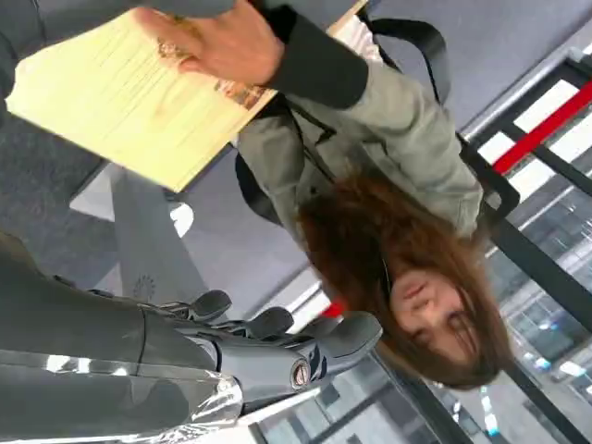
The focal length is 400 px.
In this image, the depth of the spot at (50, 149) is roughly 1.26 metres.
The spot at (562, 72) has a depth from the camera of 3.11 metres.
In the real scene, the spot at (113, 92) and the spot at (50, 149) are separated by 0.99 metres, point to point.
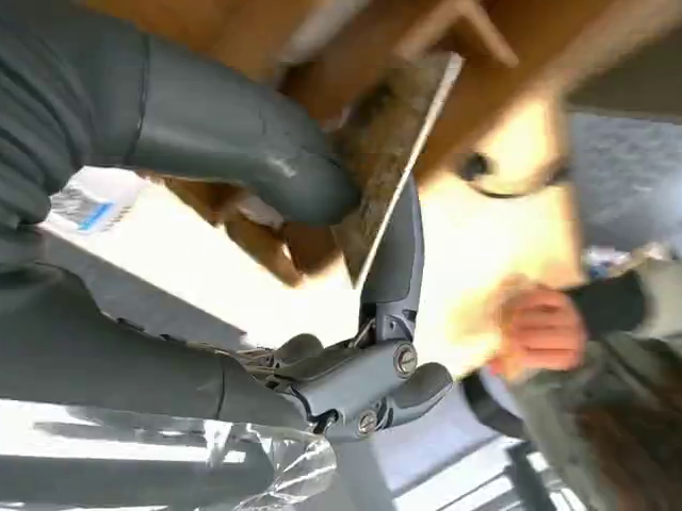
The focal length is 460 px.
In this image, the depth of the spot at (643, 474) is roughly 0.58 metres.
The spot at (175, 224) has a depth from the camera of 0.29 metres.
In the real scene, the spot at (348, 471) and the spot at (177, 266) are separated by 1.01 metres, point to point.
